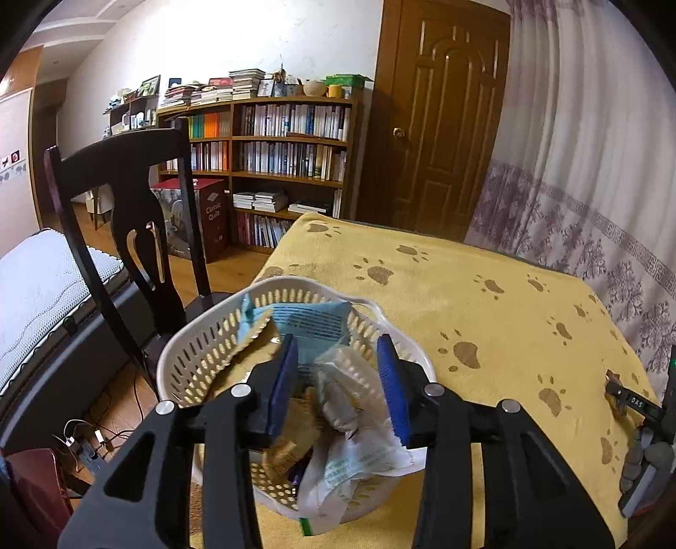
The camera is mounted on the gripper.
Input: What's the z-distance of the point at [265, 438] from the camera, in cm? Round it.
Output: 6 centimeters.
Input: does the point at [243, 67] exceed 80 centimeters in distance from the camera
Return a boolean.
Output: True
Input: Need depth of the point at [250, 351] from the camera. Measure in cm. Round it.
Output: 12 centimeters.
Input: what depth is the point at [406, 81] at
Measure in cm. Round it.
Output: 123 centimeters.
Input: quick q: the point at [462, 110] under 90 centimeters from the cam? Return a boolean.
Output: False
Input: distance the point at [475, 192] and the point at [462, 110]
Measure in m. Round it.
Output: 0.56 meters.
